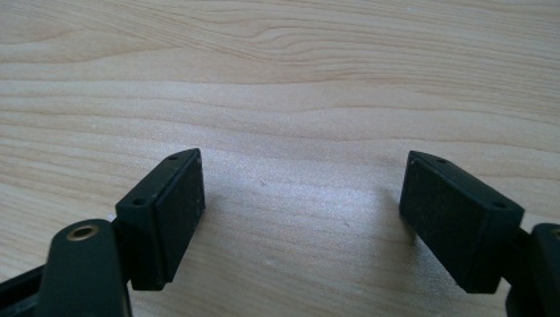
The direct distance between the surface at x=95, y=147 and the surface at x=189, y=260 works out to 0.062 m.
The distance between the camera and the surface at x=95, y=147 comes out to 0.114 m.
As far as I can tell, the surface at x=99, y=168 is 0.110 m from the camera.
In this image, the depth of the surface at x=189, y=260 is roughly 0.095 m.
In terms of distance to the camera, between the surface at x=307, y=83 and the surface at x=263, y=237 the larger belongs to the surface at x=307, y=83.
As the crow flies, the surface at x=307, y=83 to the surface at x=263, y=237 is 0.071 m.
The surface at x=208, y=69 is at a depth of 0.134 m.
